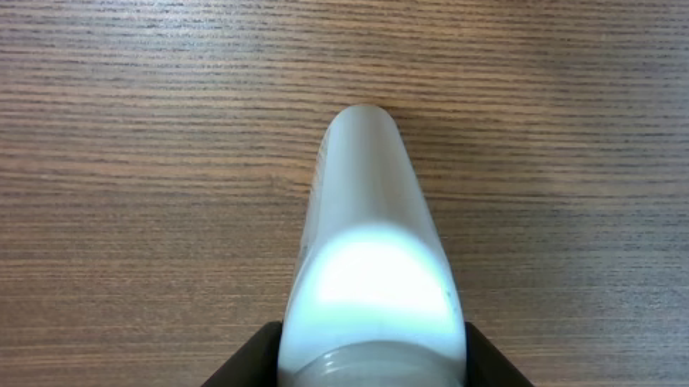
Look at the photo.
Question: Is pixel (369, 107) set back farther from the camera than pixel (372, 275)? Return a boolean.
Answer: true

Question: Is pixel (282, 236) set back farther from the camera than pixel (427, 99)? Return a boolean.
Answer: true

Question: What's the straight distance from pixel (88, 224) over to pixel (234, 180) (millimetres)?
Answer: 60 mm

Question: Depth reading at pixel (234, 180) (millimetres)?
Answer: 168 mm

Question: Estimate the true distance between pixel (372, 275) and pixel (282, 236). Measure in millimetres.
Answer: 109 mm

Question: Checking: how far is pixel (427, 99) from pixel (369, 107) (millimetres)?
Answer: 20 mm

